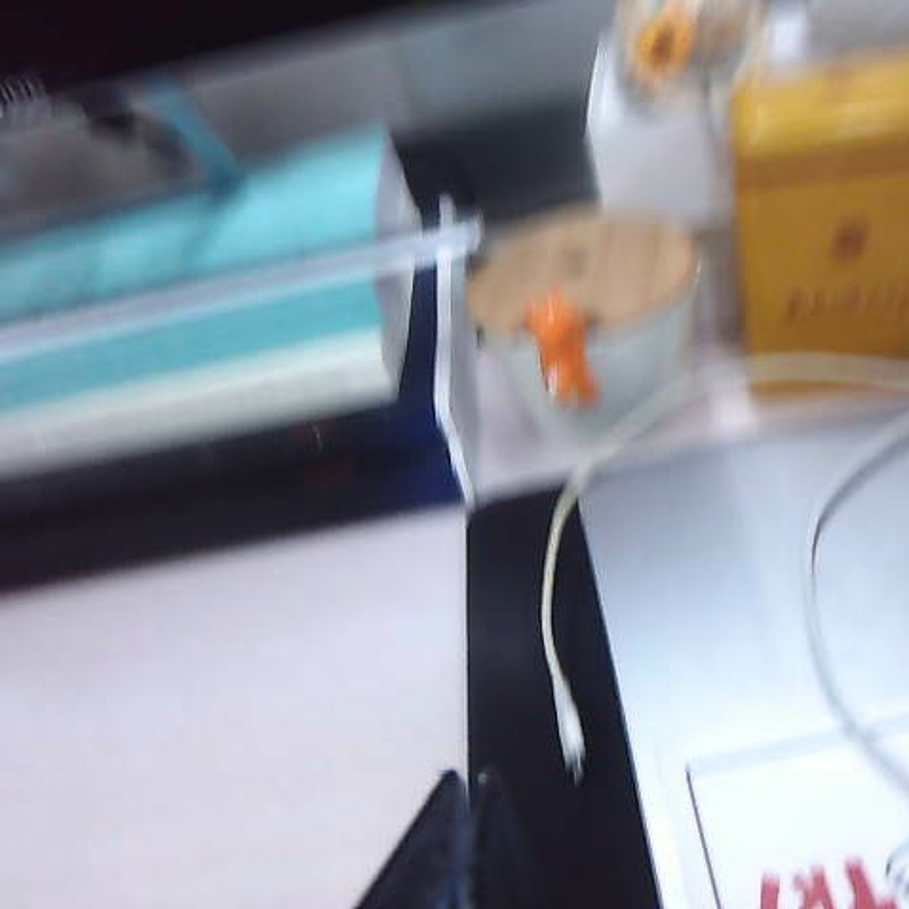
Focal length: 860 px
Prompt: Test item: indicate whether the yellow tin @ 843,208 is located left or right of the gripper.
Response: right

Prompt: Is the grey laptop @ 852,645 sitting left or right of the fingertips?
Response: right

Prompt: Tool tip moves 20 cm along its heading. Still short of the grey laptop @ 852,645 afterwards? (Y/N)
Response: N.

Prompt: Along the gripper's axis, how far is the yellow tin @ 843,208 ahead of the jaws (cm)?
Response: 28.4

